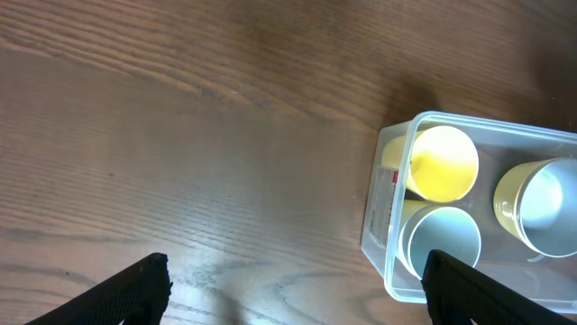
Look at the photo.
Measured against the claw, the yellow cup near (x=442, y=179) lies right.
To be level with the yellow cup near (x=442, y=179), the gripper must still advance 0.20 m.
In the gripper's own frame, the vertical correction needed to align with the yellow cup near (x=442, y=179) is 0.08 m down.
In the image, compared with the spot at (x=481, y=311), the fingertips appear higher.
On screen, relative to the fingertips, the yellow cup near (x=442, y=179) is higher.
